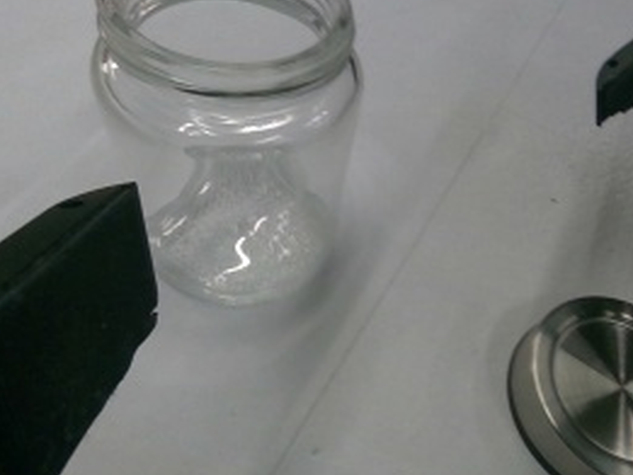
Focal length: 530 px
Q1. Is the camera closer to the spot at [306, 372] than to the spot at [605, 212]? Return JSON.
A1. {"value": true}

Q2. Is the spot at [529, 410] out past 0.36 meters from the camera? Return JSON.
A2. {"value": false}

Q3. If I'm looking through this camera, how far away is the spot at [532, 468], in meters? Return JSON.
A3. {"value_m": 0.170}

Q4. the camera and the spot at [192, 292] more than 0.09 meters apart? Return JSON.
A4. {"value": true}

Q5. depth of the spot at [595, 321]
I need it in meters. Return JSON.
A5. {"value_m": 0.186}

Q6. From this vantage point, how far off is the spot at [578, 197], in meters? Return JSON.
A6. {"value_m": 0.250}

